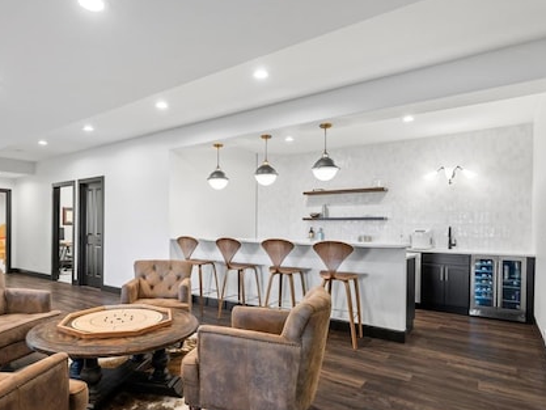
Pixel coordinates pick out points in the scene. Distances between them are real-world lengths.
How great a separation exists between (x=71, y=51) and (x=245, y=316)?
7.56 feet

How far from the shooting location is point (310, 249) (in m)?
4.70

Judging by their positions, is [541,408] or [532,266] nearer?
[541,408]

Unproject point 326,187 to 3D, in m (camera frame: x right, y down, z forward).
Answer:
(1.02, -0.32, 7.31)

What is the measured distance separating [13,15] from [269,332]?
8.52 feet

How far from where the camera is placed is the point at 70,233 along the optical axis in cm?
927

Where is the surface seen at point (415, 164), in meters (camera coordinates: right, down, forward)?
(2.39, -0.68, 6.50)

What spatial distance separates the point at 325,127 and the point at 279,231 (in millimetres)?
3569

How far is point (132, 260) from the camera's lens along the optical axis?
6.13 m

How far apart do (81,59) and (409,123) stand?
439 centimetres

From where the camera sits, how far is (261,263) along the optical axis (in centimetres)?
507

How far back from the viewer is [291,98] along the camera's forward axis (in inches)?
175

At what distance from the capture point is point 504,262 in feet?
17.6

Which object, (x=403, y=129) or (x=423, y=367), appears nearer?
(x=423, y=367)

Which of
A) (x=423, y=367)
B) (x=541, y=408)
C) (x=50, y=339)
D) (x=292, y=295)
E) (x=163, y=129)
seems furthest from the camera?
(x=163, y=129)

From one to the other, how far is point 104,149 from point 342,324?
531 cm

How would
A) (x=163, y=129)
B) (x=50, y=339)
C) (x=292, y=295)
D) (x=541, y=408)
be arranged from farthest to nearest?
(x=163, y=129), (x=292, y=295), (x=541, y=408), (x=50, y=339)

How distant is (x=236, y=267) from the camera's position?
487 centimetres

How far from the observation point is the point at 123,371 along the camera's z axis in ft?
9.28

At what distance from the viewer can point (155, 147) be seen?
5919mm

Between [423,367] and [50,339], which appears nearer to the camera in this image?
[50,339]

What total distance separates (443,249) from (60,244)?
334 inches

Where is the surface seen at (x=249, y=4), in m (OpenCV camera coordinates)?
(-0.14, -1.12, 2.07)
